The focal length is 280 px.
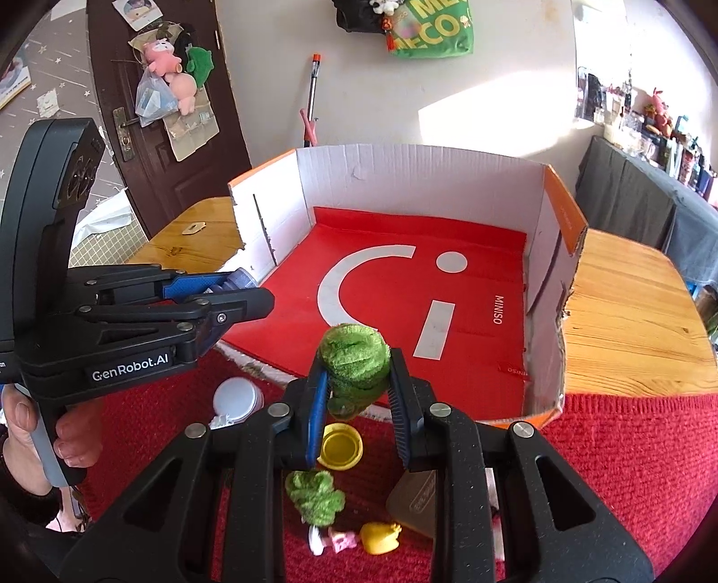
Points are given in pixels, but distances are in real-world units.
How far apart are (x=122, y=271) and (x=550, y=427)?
0.30 metres

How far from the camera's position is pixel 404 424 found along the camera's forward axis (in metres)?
0.07

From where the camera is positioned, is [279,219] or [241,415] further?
[279,219]

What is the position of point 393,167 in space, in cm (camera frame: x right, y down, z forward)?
(3.9, -12.6, 27.6)

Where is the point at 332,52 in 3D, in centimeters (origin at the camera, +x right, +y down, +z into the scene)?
(-11.4, -107.8, 93.5)

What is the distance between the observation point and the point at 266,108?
4.135ft

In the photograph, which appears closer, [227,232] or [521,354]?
[521,354]

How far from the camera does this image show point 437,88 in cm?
91.9

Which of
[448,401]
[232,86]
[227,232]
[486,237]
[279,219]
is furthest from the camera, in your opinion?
[232,86]

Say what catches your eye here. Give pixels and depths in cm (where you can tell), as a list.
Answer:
- white lid (237,396): 18.0 cm
- yellow cap (342,446): 15.6 cm
- red knitted cloth (628,448)
- small yellow duck (379,538)
- fuzzy green toy (354,358): 9.7 cm

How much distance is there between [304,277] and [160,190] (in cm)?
126.5

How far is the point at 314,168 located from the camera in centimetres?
30.8

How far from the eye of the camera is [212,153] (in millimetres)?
1279

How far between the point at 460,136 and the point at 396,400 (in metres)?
1.26

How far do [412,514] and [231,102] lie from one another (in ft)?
6.07

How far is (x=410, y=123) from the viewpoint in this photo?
108.5 centimetres

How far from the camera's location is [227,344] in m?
0.23

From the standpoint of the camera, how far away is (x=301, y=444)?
0.215 feet
